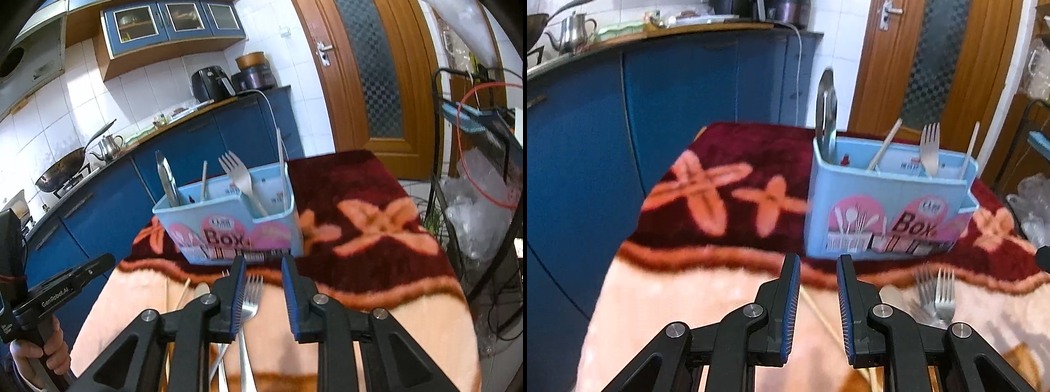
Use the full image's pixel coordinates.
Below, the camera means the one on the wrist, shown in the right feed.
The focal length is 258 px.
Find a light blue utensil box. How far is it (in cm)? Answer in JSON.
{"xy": [889, 206], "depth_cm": 22.3}
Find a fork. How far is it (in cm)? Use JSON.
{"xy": [929, 147], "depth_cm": 26.1}
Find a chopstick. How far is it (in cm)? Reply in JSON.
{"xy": [822, 320], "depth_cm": 19.7}
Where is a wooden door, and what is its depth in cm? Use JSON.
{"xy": [934, 31], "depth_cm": 109.2}
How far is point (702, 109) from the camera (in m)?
0.747
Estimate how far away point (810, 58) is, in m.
1.400
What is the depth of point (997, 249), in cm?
29.4
